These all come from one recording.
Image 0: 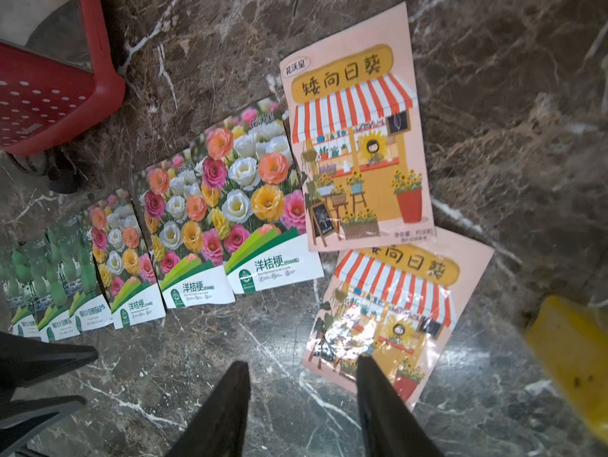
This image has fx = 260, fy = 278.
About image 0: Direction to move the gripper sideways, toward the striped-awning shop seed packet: right.
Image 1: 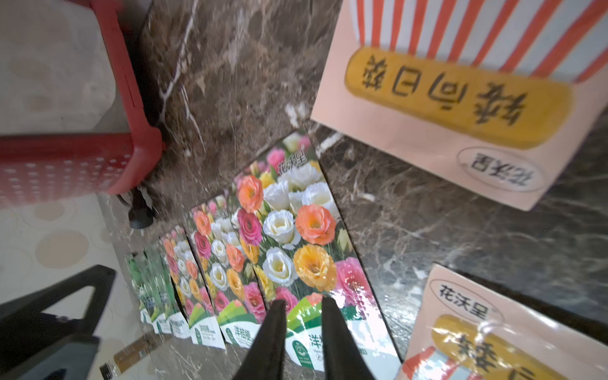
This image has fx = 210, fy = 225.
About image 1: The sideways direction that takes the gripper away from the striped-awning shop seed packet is left.
